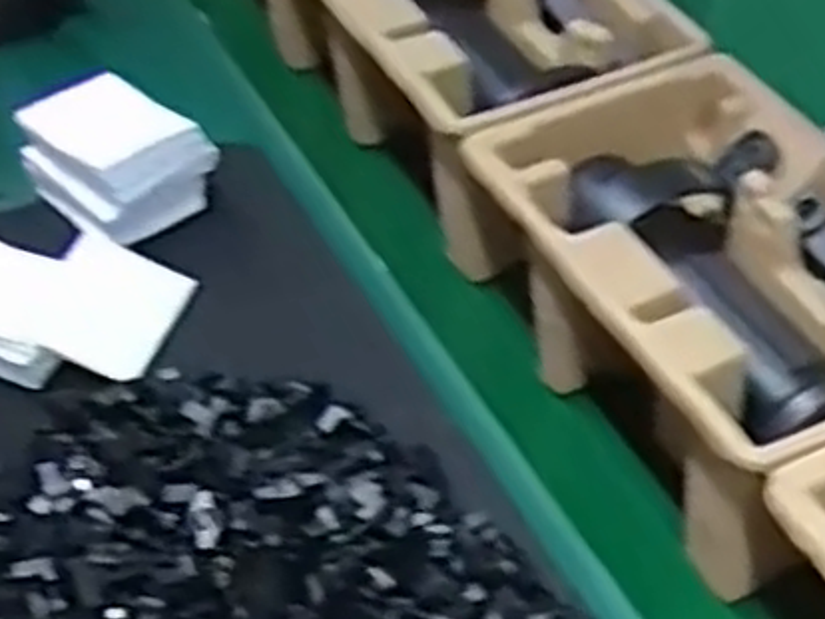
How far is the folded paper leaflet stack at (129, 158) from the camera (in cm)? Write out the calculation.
Edge pixels: (39, 195), (197, 123)
Actual size ≈ 9.2 cm
Size in pixels = √((197 − 39)² + (195 − 123)²) = 174 px
Focal length ≈ 1310 px
Depth = focal length × actual size / size in pixels = 1310 × 9.2 / 174 = 69.3 cm
